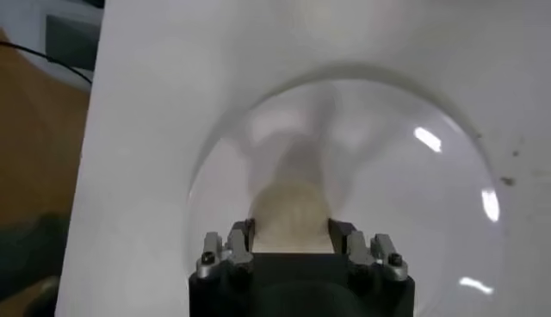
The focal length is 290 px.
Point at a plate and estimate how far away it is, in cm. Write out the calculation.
Location: (349, 134)
Opposite edges: (206, 157), (499, 221)
Size in pixels = √((499 - 206)² + (221 - 157)²) = 300 px
Actual size ≈ 30.4 cm
Depth = focal length × actual size / size in pixels = 290 × 30.4 / 300 = 29.4 cm
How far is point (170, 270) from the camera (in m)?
0.299
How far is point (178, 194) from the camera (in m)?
0.294
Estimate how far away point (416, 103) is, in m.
0.280
